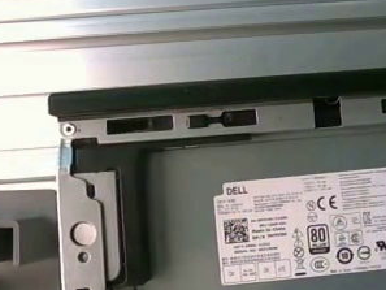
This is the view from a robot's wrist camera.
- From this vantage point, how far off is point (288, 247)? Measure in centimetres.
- Estimated at 21.1 centimetres.
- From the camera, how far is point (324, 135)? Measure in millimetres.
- 212 millimetres, roughly.
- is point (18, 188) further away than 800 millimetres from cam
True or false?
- False
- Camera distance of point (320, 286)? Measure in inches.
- Depth: 8.2 inches.
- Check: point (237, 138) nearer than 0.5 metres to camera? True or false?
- True
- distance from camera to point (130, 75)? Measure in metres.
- Roughly 0.391 metres from the viewpoint.
